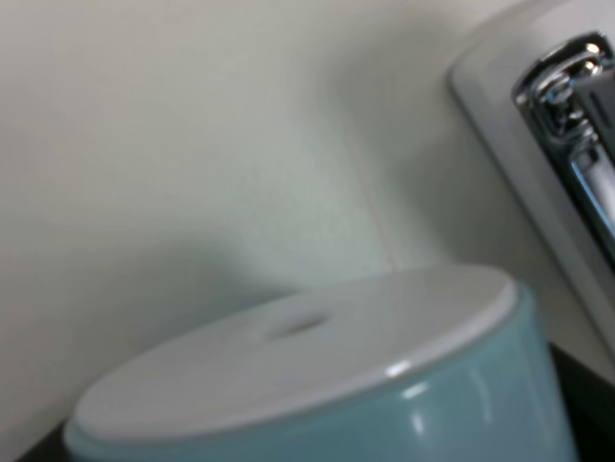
(1) How far is point <225, 132> from where the picture was taken, in centimetres? A rough figure will do.
Solution: 13 centimetres
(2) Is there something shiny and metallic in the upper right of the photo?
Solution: Yes, there is.
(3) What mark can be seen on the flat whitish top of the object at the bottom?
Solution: A small dark indentation
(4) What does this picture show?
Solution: A blurry close-up of a rounded light blue object with a whitish top, near a pale surface and a grey item with a shiny metallic part.
(5) Depth to the point located at <572, 123>, please. (in centimetres) A rough figure will do.
Solution: 14 centimetres
